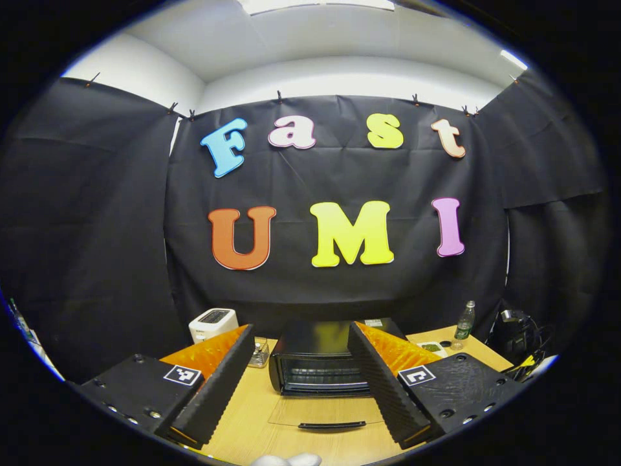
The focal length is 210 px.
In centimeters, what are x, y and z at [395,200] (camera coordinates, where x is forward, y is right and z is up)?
(78.4, 34.7, 15.0)

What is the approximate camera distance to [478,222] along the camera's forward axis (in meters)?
0.732

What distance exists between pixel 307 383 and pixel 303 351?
143mm

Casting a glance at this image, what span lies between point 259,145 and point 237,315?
2.790 feet

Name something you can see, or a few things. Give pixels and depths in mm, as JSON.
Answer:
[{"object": "oven", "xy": [323, 358], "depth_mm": 343}]

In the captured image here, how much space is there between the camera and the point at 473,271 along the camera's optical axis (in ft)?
2.374

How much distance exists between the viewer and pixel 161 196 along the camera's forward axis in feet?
2.499

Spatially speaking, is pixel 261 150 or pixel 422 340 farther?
pixel 261 150

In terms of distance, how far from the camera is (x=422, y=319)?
729 millimetres

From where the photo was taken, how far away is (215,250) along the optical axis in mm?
800

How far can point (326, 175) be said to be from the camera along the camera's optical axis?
31.97 inches

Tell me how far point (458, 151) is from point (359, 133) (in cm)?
52.9

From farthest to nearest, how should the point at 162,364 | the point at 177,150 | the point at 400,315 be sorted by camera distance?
the point at 177,150, the point at 400,315, the point at 162,364

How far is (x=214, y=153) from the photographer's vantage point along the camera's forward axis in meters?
0.855

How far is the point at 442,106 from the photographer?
765 mm

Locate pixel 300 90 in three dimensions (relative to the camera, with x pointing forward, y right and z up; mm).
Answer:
(892, -49, 905)

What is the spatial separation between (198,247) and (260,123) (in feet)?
2.355

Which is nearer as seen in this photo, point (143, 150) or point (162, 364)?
point (162, 364)
